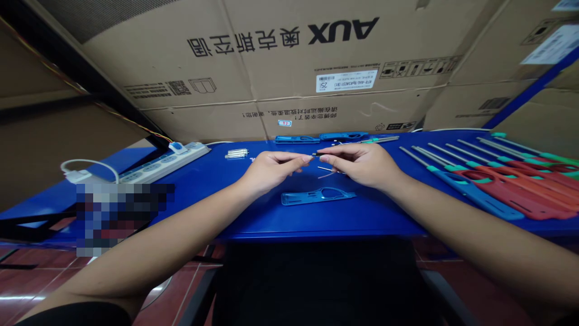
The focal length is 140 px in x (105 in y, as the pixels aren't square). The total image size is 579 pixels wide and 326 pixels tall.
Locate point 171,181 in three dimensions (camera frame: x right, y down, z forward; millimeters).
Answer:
(-340, 68, 402)

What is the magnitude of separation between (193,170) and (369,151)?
1.581ft

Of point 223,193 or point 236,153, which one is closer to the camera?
point 223,193

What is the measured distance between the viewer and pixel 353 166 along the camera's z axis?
0.213 meters

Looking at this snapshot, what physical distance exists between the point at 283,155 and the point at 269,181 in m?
0.064

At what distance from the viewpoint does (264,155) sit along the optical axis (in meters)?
0.245

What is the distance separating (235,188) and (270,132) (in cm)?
33.8

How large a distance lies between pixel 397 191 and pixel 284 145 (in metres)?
0.374

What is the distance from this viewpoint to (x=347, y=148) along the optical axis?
22.6cm

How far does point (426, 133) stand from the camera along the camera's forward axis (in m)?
0.492

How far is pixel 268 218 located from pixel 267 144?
0.353 metres

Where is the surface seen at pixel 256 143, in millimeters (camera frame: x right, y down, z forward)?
(-141, -97, 539)

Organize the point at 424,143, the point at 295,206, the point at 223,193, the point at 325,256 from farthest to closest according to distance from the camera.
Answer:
the point at 424,143, the point at 325,256, the point at 295,206, the point at 223,193

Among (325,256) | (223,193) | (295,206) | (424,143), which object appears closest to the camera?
(223,193)

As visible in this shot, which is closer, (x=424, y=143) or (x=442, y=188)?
(x=442, y=188)

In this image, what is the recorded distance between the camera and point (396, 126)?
1.587ft

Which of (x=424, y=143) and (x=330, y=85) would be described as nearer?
(x=330, y=85)

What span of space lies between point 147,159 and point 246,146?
1.106 feet

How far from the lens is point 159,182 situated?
0.386m

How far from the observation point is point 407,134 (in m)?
0.491

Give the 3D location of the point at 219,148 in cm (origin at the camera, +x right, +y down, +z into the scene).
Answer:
(-26.1, -6.5, 50.3)

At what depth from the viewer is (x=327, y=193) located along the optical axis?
0.306 m

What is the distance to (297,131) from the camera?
0.494m
